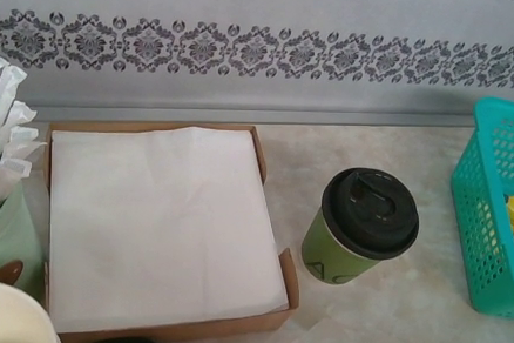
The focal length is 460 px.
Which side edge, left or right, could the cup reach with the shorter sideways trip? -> right
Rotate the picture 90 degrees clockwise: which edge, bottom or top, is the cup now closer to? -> bottom
